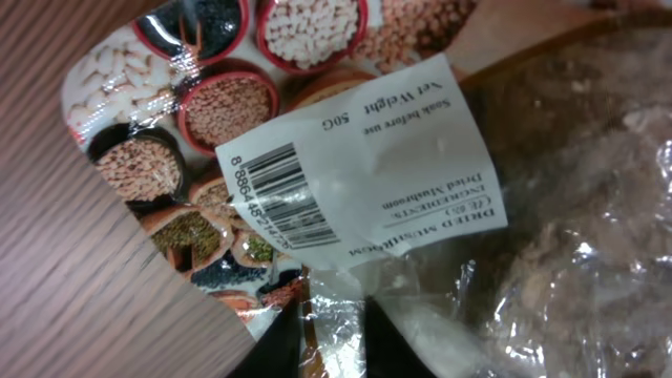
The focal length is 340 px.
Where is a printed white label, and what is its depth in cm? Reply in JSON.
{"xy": [360, 177], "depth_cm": 8.2}
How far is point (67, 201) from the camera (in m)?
0.083
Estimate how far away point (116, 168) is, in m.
0.079
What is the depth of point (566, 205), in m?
0.089
